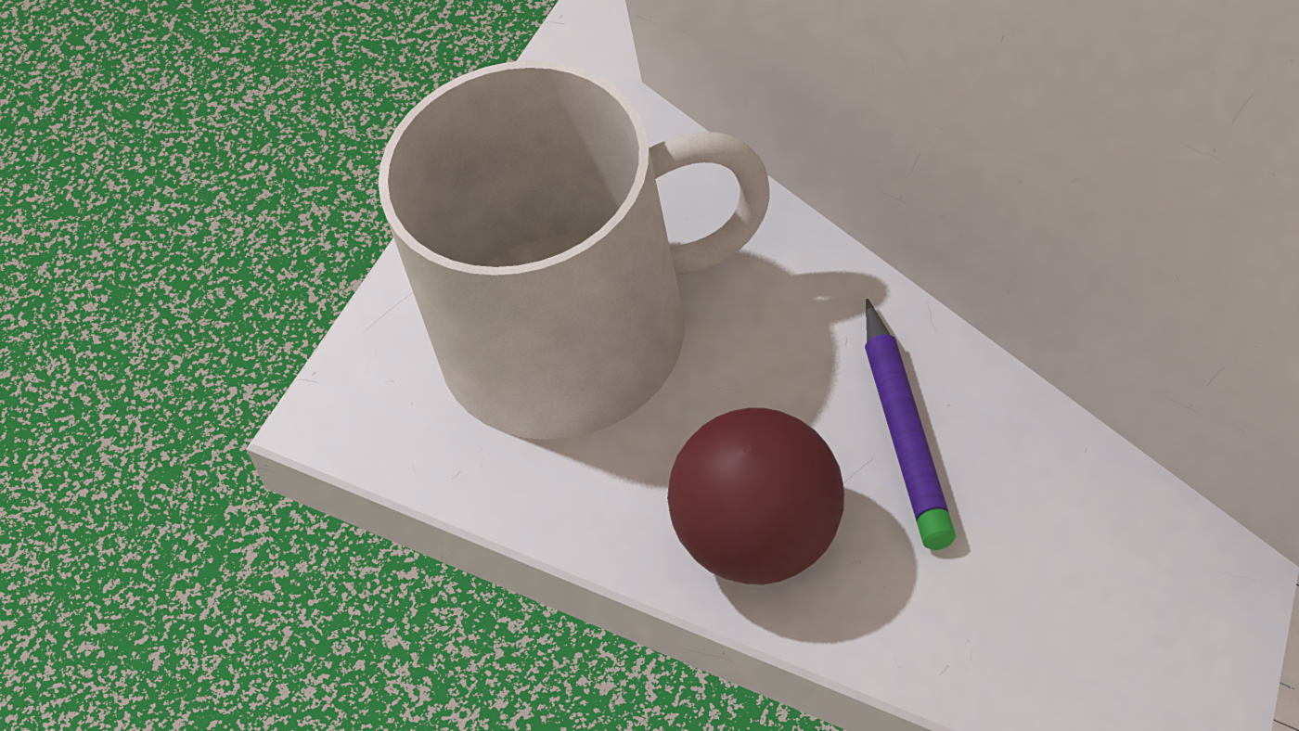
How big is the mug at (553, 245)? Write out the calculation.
Physical span ≈ 12.1 cm
Opposite edges: (386, 145), (684, 325)
Apparent span = √((684 - 386)² + (325 - 145)²) = 348 px
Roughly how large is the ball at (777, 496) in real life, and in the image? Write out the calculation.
Physical span ≈ 5.4 cm
Opposite edges: (667, 496), (843, 496)
Apparent span = 843 - 667 = 176 px
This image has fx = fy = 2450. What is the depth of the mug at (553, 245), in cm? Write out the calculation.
Depth = focal length × physical span / apparent span = 2450 × 12.1 / 348 = 85.2 cm
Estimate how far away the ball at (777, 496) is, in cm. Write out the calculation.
Depth = focal length × physical span / apparent span = 2450 × 5.4 / 176 = 75.2 cm
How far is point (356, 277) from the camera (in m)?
1.758
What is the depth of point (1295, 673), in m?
0.690
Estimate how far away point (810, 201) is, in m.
0.864
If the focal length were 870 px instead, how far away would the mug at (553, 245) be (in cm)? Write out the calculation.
Depth = focal length × physical span / apparent span = 870 × 12.1 / 348 = 30.2 cm
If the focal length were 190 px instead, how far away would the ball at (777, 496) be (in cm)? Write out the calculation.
Depth = focal length × physical span / apparent span = 190 × 5.4 / 176 = 5.8 cm
